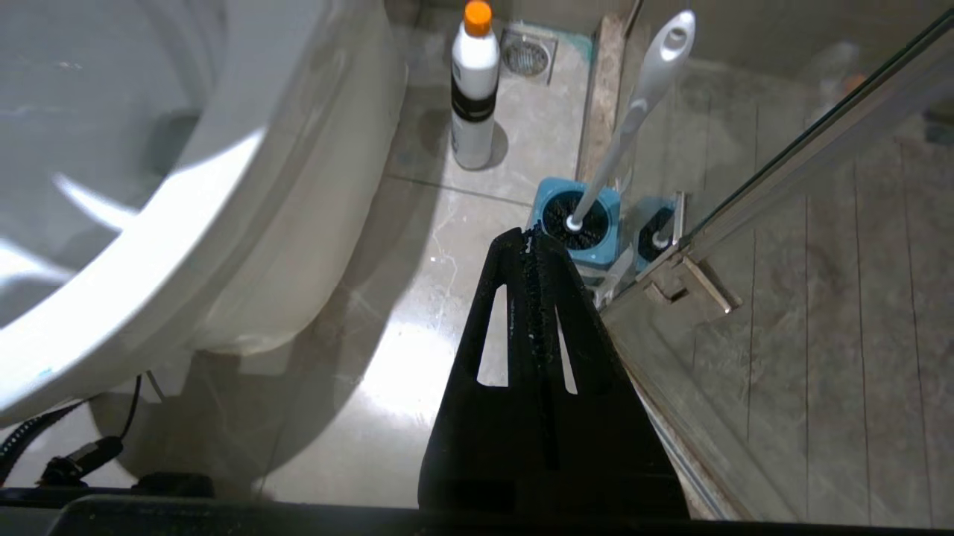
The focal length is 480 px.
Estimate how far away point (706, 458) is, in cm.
58.2
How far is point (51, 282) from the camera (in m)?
0.40
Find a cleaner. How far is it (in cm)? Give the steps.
Pixel: (473, 89)
Opposite edges: (451, 84), (498, 84)
Size in the image = 498 - 451 = 47 px
True size ~ 5.8 cm
Depth = focal length * true size / size in the image = 480 * 5.8 / 47 = 59.2 cm
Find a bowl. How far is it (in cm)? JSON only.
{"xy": [186, 208], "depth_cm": 29.5}
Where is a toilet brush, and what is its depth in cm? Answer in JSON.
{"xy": [641, 97], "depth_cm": 36.1}
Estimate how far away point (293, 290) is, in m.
0.58
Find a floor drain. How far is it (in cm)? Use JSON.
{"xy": [526, 53], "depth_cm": 81.5}
